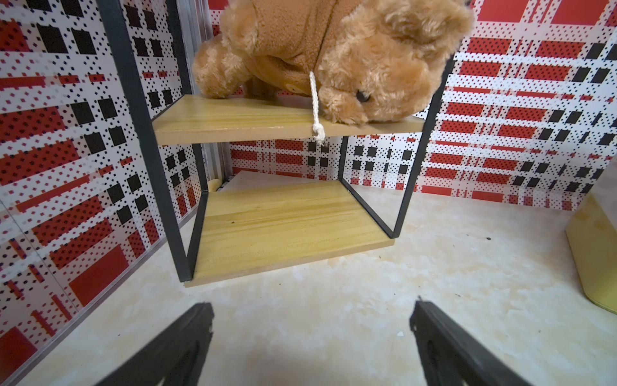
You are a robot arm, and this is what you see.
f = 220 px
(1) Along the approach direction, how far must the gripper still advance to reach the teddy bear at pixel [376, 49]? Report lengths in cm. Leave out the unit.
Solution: 14.1
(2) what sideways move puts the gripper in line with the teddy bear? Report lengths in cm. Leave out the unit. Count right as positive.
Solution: 5.2
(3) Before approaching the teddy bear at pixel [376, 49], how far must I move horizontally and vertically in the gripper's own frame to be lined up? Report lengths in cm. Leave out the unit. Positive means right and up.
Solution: [5.2, 10.4]
